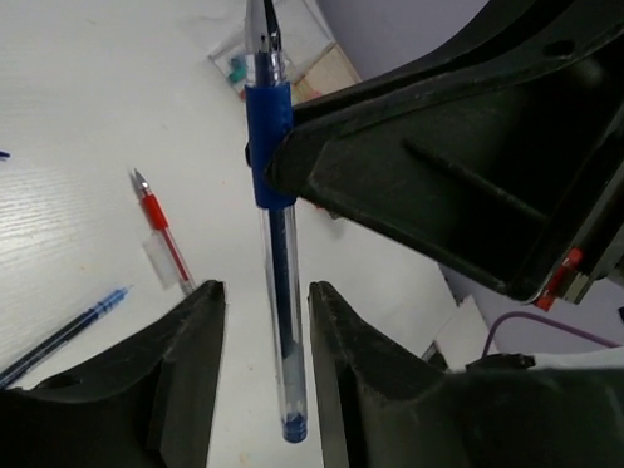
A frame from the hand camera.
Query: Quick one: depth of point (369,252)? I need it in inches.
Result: about 25.2in
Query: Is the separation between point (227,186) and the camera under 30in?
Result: yes
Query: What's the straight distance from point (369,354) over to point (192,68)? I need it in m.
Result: about 0.469m
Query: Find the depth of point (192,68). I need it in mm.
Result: about 495mm
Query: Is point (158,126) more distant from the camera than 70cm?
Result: no
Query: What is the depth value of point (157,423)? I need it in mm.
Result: about 67mm
